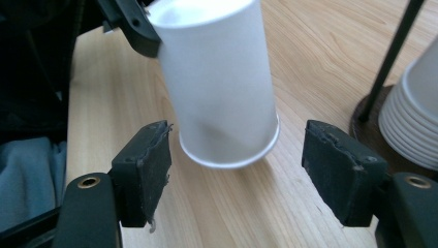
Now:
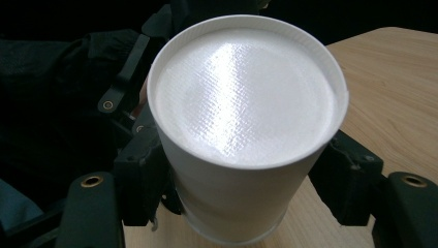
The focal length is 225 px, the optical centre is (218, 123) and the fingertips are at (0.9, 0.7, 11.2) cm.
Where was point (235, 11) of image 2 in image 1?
out of view
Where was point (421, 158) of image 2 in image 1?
[352, 67]
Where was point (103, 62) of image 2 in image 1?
out of view
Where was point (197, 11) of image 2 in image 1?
out of view
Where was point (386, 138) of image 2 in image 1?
[326, 52]
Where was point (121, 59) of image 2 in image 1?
out of view
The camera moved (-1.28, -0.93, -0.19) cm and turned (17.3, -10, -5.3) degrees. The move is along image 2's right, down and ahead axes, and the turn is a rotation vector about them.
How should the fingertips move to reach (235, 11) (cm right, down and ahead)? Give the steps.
Same point in image 1: out of view, so can't triangulate
Depth by eye ~ 14.7 cm
Right of the camera = (x - centre x) * depth / focal length = (235 - 218) * 14.7 / 225 = 1.1 cm
Down from the camera = (y - centre y) * depth / focal length = (11 - 123) * 14.7 / 225 = -7.3 cm
Offset = (right, down, depth) - fingertips = (1.1, -7.3, 14.7) - (0.9, 0.7, 11.2) = (0.2, -8.0, 3.5) cm
Would the fingertips close on that exact spot? no
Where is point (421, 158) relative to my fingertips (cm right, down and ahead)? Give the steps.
Same point in image 1: (352, 67)
Lens distortion: small
With the camera's turn undone = (352, 67) rotated by (-17.3, 10, 5.3) degrees = (410, 149)
Disparity in x = 410 - 421 = -11 px
Pixels from centre = 410 - 218 = 192 px
Depth = (focal length * move right - pixels from centre * move ahead) / disparity = (225 * (-1.28) - 192 * (-0.19)) / (-11) = (-288 - (-36.48)) / (-11) = -251.52 / (-11) = 22.9 cm
Right of the camera ~ 20.9 cm
Down from the camera ~ 3.6 cm
Offset = (right, down, depth) - fingertips = (20.9, 3.6, 22.9) - (0.9, 0.7, 11.2) = (20.0, 2.9, 11.7) cm
Would the fingertips close on that exact spot? no
